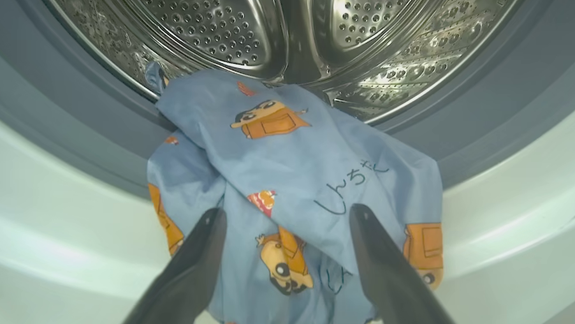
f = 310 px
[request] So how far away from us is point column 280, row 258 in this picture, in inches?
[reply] 6.5 inches
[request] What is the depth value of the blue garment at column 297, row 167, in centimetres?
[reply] 16.6 centimetres
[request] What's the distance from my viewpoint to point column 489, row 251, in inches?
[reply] 8.4 inches
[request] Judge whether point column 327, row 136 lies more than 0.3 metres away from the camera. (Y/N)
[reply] N
